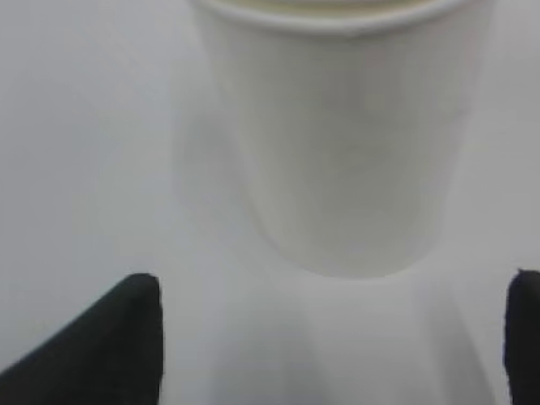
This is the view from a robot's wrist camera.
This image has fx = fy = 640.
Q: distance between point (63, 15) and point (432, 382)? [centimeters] The distance is about 20.4 cm.
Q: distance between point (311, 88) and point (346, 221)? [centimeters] The distance is about 4.2 cm.
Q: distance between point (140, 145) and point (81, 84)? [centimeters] The distance is about 4.3 cm.
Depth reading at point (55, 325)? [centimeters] About 16.0 cm.
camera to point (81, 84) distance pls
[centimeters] The camera is 22.8 cm from point (81, 84).
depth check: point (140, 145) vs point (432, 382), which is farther That's point (140, 145).
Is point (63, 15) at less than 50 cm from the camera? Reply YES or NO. YES
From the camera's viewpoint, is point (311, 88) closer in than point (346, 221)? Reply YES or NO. YES
